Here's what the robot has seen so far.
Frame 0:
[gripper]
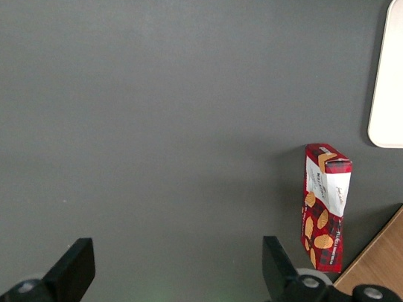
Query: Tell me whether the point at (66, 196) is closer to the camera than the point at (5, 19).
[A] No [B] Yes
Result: [A]
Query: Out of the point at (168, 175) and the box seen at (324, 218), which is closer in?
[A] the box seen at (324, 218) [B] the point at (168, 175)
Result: [A]
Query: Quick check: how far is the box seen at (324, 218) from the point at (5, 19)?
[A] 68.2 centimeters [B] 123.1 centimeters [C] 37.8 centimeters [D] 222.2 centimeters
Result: [A]
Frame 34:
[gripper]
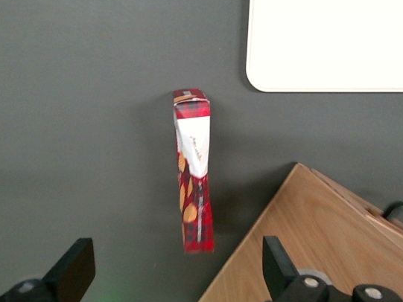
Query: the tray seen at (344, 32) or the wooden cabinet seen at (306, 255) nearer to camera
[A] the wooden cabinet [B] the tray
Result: [A]
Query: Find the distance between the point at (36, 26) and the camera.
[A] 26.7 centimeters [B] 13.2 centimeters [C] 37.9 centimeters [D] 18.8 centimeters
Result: [C]
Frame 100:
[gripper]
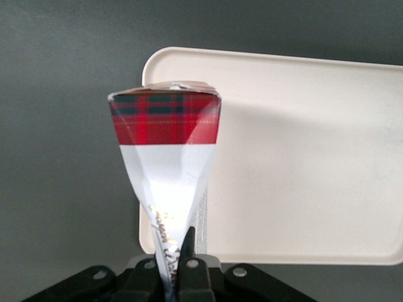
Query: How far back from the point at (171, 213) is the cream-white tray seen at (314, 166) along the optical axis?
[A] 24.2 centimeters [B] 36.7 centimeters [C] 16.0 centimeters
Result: [A]
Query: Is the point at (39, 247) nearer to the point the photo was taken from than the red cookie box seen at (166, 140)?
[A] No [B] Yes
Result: [A]
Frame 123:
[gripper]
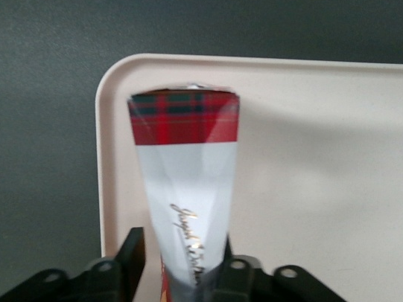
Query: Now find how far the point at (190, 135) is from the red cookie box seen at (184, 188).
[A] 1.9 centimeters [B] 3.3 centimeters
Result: [A]
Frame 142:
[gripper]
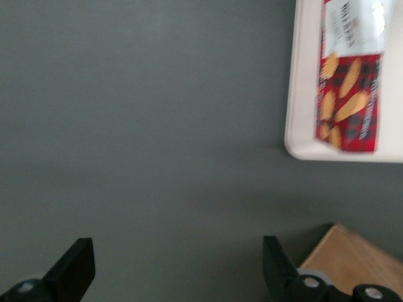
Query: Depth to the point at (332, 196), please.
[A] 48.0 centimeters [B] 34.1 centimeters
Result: [A]
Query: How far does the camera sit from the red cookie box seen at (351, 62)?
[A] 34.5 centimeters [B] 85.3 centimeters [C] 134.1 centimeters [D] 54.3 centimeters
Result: [A]
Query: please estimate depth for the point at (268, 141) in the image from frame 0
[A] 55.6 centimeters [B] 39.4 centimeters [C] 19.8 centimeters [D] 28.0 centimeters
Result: [A]
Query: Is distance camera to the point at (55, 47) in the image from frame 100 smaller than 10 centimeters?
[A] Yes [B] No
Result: [B]
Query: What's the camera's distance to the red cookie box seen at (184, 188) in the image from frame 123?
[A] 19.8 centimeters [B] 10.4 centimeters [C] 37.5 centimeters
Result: [B]
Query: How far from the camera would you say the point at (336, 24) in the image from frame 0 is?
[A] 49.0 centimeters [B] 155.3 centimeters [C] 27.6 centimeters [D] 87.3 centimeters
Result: [A]
